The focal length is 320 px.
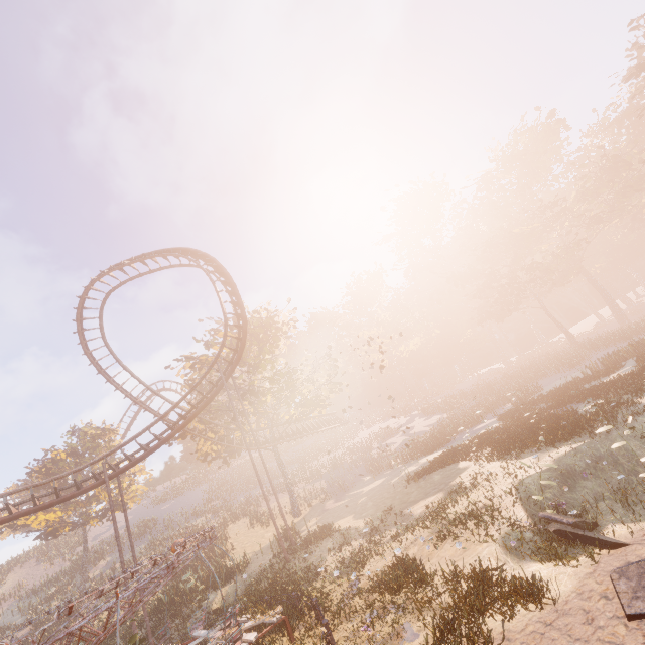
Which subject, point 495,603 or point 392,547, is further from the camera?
point 392,547

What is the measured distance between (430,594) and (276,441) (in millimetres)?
24220

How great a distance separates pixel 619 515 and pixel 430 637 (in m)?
5.53

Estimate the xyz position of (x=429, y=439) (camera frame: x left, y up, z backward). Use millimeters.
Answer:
(-11222, -12276, -33719)

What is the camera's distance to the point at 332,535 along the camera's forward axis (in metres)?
17.5

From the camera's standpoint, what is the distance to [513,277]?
46.7m

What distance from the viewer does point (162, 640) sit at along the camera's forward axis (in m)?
12.0

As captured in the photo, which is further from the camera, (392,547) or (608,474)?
(392,547)

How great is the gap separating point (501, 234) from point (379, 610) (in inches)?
2082

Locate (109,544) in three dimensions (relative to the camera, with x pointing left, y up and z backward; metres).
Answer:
(28.17, -29.37, -42.62)

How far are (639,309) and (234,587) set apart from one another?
2926 inches

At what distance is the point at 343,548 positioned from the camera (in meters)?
15.5

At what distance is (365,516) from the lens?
17.4 metres

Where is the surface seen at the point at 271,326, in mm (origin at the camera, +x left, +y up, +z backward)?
(5060, -351, -32062)

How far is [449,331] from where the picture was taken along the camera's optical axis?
63.1m

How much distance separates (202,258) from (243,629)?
66.3ft

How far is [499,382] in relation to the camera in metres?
45.2

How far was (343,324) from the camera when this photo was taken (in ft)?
218

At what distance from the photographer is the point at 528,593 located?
7.07 meters

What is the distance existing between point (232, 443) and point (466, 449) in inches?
781

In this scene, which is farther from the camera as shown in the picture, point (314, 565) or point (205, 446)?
point (205, 446)

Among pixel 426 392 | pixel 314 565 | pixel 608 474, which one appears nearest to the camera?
pixel 608 474

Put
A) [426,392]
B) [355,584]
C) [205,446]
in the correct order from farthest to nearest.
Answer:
[426,392] > [205,446] > [355,584]
